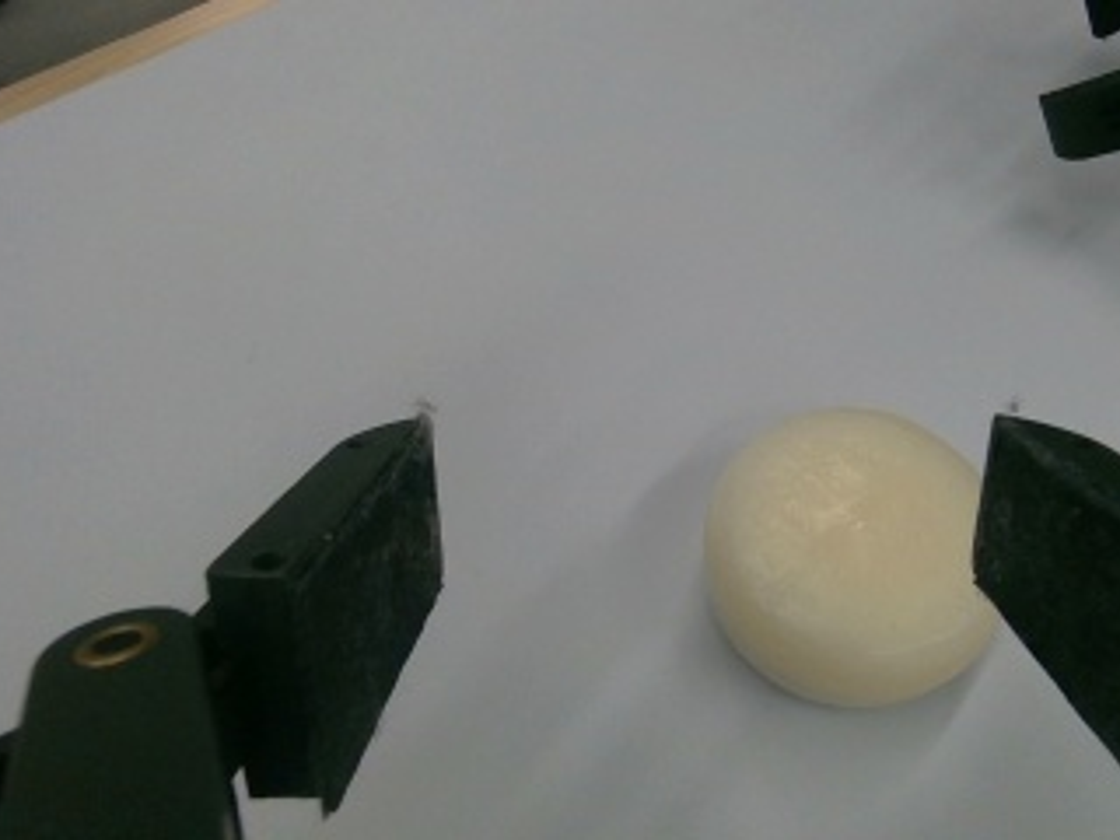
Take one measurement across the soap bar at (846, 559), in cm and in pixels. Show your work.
True size: about 6.6 cm
Edges: (827, 410), (865, 705)
Size in pixels = sqrt((865 - 827)^2 + (705 - 410)^2) = 297 px
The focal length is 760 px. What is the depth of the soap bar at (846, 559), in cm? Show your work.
Depth = focal length * true size / size in pixels = 760 * 6.6 / 297 = 16.9 cm
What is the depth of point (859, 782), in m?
0.165
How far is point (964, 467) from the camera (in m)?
0.173
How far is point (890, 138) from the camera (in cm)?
29.8
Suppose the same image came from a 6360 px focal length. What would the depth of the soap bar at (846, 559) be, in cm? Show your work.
Depth = focal length * true size / size in pixels = 6360 * 6.6 / 297 = 141.3 cm
